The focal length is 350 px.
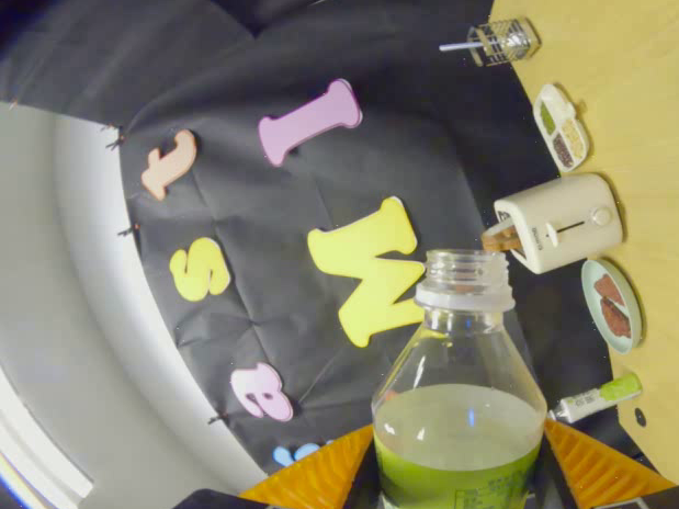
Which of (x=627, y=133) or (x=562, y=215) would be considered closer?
(x=627, y=133)

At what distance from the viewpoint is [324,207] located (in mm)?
783

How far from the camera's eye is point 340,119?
737 millimetres

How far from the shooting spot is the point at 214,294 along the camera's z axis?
0.914m

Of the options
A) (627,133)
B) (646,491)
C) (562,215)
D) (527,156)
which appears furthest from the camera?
(527,156)

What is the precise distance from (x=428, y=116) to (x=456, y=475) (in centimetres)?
75.4

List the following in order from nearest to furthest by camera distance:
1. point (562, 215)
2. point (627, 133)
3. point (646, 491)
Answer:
point (646, 491), point (627, 133), point (562, 215)

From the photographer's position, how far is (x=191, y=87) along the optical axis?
2.944 ft

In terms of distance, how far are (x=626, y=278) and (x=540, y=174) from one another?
35.8 centimetres

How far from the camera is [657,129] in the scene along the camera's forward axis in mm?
220

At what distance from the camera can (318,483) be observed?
84mm

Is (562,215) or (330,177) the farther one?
(330,177)

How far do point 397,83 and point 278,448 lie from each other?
1.235 m

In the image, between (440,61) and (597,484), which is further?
(440,61)

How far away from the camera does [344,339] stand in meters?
0.828

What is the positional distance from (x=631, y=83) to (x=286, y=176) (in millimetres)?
697

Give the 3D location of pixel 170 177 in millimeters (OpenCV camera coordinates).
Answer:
(-500, -248, 899)

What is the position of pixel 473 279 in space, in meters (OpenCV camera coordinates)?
(0.038, 0.008, 0.095)

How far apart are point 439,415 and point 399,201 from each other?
2.212ft

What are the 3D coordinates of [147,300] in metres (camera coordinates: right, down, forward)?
(-0.679, 0.155, 1.068)

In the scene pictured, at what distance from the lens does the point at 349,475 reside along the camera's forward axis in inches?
3.44

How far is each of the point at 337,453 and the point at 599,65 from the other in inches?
18.22

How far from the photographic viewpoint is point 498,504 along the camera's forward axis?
78mm
